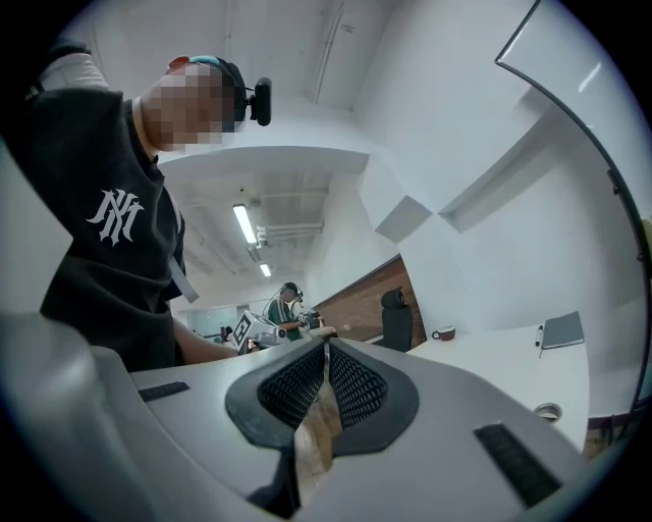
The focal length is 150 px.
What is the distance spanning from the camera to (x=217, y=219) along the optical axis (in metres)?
2.772

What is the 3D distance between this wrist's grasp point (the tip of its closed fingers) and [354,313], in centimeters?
254.5

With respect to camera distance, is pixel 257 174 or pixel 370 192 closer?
pixel 370 192

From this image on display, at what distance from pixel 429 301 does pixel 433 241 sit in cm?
39.4

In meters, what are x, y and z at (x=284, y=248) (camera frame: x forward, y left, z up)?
(4.032, 1.132, 0.378)

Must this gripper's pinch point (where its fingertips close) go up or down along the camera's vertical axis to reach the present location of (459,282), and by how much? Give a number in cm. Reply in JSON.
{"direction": "down", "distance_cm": 5.9}

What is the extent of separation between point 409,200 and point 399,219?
0.540 feet

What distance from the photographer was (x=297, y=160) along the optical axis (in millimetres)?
989

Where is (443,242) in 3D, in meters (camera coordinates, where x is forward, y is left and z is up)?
(0.756, -0.669, 0.116)

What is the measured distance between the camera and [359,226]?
1770mm

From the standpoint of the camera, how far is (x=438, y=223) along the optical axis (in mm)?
769

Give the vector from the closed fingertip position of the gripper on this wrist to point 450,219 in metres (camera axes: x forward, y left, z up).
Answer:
(0.705, -0.799, 0.326)

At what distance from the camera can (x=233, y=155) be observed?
80.6 cm

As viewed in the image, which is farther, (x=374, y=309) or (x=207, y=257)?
(x=207, y=257)

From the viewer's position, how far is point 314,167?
3.529 feet

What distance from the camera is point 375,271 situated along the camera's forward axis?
170.3 cm

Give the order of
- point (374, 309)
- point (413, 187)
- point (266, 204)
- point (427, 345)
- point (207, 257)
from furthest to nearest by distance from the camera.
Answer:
point (207, 257) > point (266, 204) > point (374, 309) > point (413, 187) > point (427, 345)

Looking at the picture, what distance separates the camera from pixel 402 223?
3.156ft

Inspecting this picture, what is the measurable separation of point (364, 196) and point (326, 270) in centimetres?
211.0

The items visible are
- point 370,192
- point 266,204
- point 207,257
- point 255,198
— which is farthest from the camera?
point 207,257

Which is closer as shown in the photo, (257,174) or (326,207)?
(257,174)

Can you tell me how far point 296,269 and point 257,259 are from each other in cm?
205.2

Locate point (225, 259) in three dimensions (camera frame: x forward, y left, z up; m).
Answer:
(4.325, 3.177, 0.091)

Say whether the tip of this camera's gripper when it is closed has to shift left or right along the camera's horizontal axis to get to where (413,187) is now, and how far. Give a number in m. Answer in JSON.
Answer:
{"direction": "right", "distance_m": 0.542}

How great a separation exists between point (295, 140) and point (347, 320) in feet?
8.967

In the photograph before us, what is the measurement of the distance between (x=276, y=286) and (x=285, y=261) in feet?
4.614

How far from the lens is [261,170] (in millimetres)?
991
